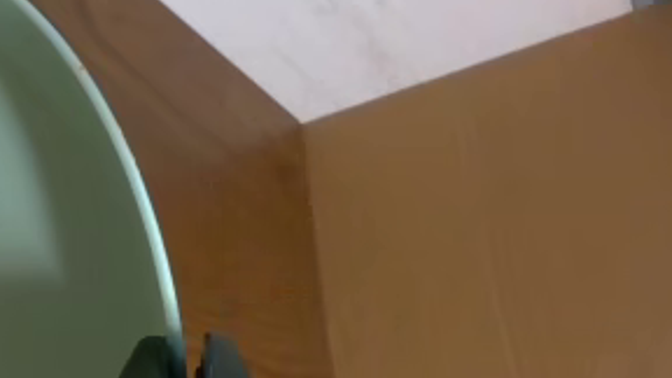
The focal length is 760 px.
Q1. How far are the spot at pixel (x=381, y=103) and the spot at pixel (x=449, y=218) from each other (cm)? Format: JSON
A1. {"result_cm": 15}

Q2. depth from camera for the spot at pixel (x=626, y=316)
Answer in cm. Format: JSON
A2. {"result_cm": 69}

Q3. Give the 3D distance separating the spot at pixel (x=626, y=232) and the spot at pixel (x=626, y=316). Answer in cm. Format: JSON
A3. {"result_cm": 7}

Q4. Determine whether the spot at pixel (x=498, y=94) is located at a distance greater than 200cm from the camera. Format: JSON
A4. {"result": false}

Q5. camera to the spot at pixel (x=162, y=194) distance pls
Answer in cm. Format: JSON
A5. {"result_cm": 58}

